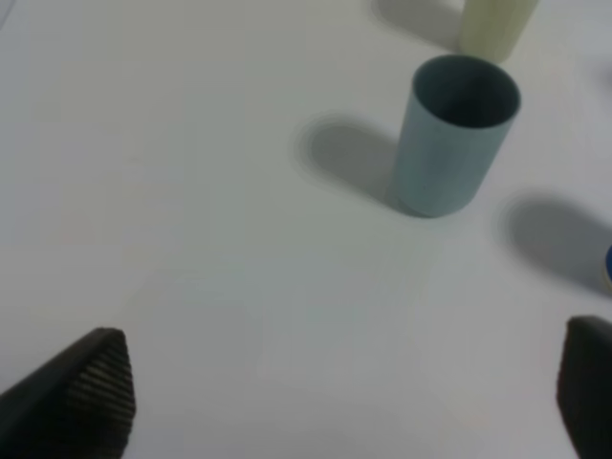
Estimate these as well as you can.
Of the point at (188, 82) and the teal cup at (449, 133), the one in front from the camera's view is the teal cup at (449, 133).
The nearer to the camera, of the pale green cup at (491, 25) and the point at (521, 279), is the point at (521, 279).
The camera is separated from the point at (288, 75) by 51.7 cm.
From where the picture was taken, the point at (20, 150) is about 44.2 cm away.
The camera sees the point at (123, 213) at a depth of 40.7 cm.
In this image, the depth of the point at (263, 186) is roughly 43.0 cm.
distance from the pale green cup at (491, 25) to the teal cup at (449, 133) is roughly 21.2 cm
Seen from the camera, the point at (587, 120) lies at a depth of 49.7 cm.
